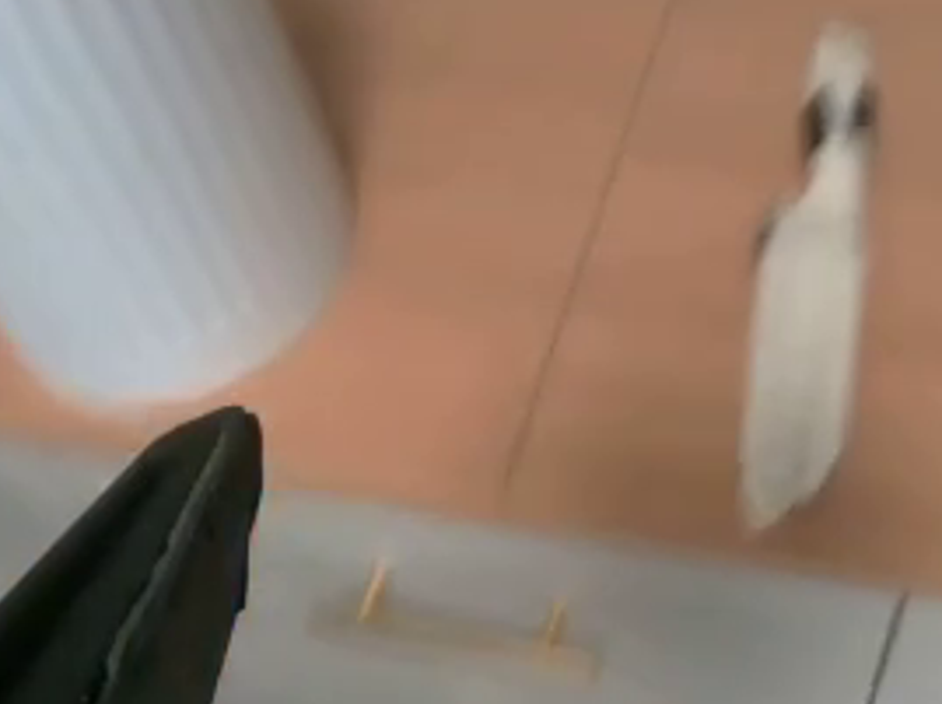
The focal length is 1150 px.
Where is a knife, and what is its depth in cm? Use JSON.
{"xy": [807, 320], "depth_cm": 43.2}
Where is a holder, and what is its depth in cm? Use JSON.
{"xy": [47, 131], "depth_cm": 34.8}
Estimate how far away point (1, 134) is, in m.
0.34
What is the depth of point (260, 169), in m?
0.42
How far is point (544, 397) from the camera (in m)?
0.44
